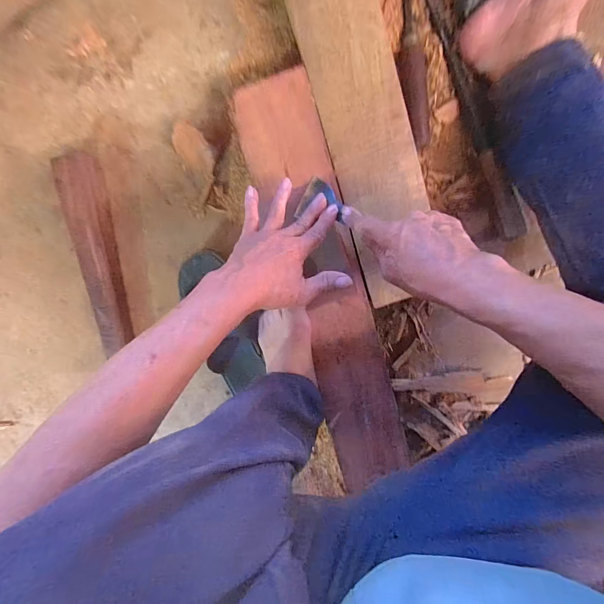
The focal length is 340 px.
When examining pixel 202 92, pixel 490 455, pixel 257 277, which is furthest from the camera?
pixel 202 92

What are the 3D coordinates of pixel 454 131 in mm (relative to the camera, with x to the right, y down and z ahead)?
(211, -237, 466)

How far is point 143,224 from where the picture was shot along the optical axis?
53.6 centimetres

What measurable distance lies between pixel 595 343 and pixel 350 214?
0.251 m

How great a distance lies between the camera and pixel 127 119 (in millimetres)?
514

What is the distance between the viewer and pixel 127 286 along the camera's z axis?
54.6 cm

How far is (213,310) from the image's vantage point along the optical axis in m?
0.294

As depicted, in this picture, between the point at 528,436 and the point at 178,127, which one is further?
the point at 178,127

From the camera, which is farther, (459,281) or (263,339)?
(263,339)

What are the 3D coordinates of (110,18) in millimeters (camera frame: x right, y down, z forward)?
(-280, -416, 491)

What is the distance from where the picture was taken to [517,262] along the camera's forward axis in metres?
0.488

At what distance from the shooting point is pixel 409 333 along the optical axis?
1.693 ft

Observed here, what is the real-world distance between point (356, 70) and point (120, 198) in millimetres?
391

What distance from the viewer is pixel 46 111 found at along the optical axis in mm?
521

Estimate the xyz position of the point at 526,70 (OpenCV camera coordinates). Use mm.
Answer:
(261, -268, 389)

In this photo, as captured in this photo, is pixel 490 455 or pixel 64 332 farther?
pixel 64 332

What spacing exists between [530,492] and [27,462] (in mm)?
430

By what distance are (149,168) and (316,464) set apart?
0.546 metres

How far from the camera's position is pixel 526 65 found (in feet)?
1.277

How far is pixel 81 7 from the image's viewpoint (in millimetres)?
493

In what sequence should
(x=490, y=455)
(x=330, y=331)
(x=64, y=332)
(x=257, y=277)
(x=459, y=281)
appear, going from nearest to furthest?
(x=459, y=281) → (x=257, y=277) → (x=490, y=455) → (x=330, y=331) → (x=64, y=332)

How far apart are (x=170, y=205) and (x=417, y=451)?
562 mm

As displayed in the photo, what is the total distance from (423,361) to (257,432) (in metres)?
0.324
